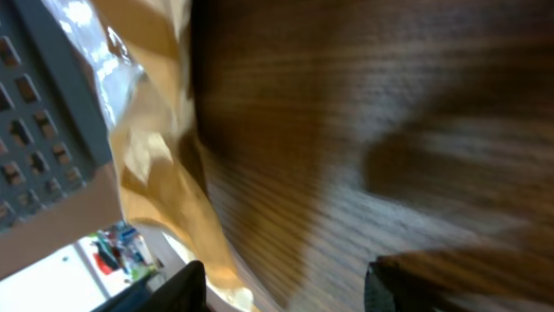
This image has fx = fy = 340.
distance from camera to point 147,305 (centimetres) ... 6.8
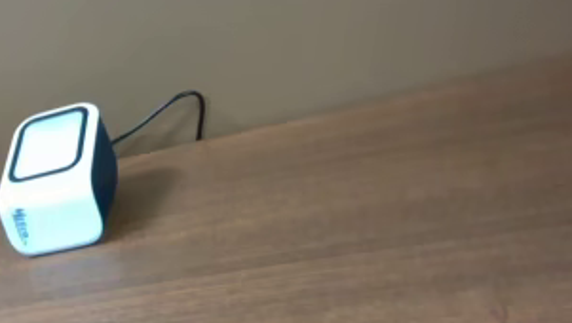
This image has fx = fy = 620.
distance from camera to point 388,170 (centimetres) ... 50.6
